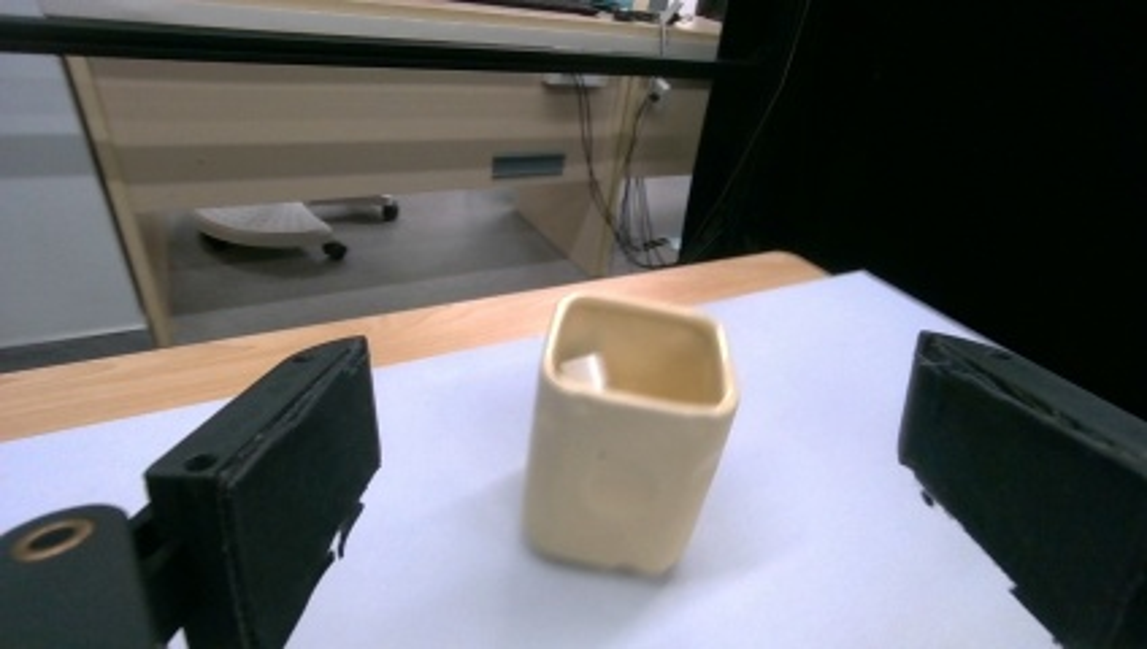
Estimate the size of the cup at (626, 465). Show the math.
True size ≈ 12.9 cm
Endpoints: (611, 569), (651, 304)
Size in the image = √((651 − 611)² + (569 − 304)²) = 268 px
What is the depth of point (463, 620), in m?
0.258
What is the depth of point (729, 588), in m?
0.288
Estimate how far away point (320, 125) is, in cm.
125.3
